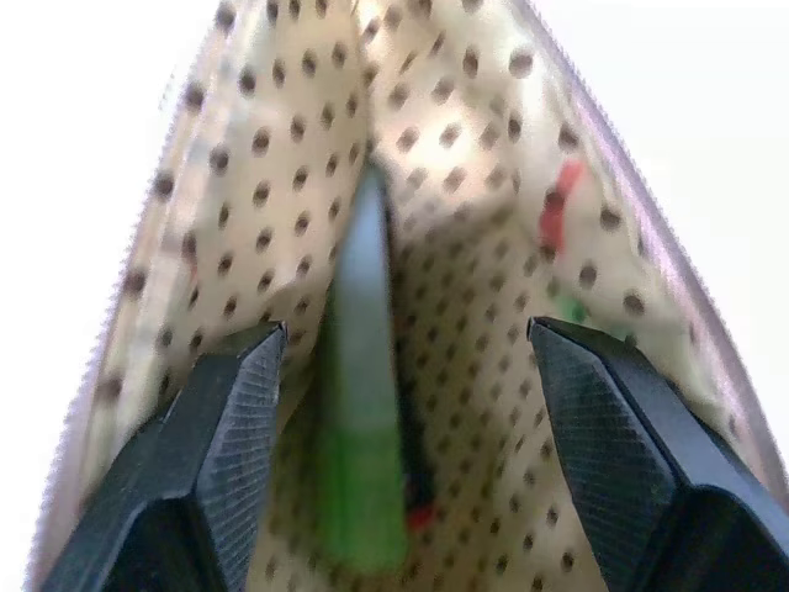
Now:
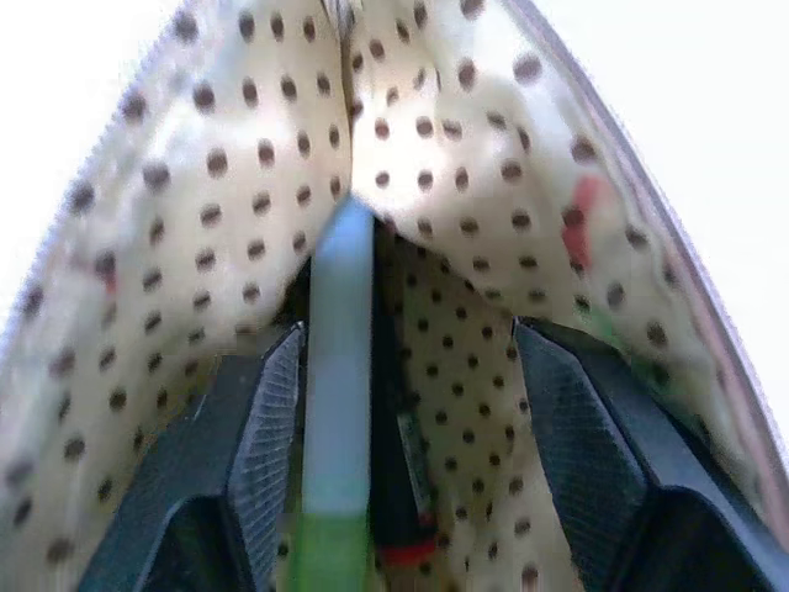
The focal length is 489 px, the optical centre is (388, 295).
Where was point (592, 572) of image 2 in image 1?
on the gripper
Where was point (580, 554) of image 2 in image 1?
on the gripper
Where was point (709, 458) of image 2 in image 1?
on the gripper
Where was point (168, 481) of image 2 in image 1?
on the gripper
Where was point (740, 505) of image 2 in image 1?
on the gripper
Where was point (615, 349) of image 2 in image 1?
on the gripper
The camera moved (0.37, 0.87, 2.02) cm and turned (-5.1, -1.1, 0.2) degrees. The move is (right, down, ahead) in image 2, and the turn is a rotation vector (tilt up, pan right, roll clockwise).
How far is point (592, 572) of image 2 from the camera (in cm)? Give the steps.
Same point in image 1: it moves with the camera, so can't triangulate
Depth ≈ 7.0 cm
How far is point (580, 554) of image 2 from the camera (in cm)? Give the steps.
Same point in image 1: it moves with the camera, so can't triangulate
Depth ≈ 7.3 cm
